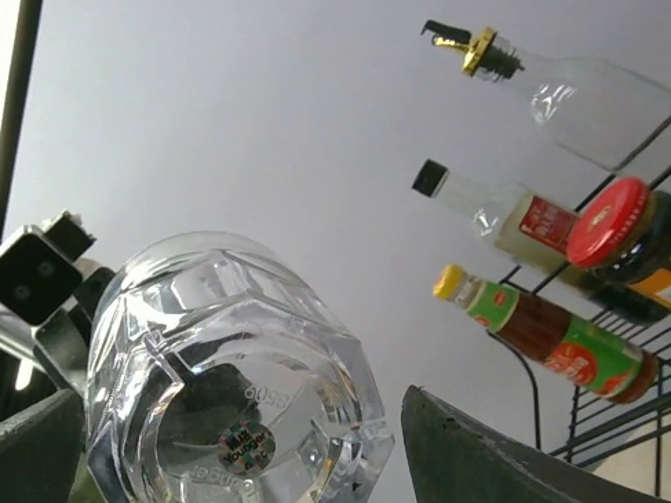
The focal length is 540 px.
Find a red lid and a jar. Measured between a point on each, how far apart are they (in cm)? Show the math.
Red lid: pixel (605, 225), depth: about 35.3 cm
Jar: pixel (635, 237), depth: about 33.7 cm
Gap across the image: about 1.4 cm
Depth gap = 35.3 - 33.7 = 1.6 cm
Distance = sqrt(gap across the image^2 + depth gap^2) = sqrt(1.4^2 + 1.6^2) = 2.1 cm
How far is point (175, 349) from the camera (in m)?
0.128
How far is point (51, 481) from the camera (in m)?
0.119
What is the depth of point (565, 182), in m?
0.617
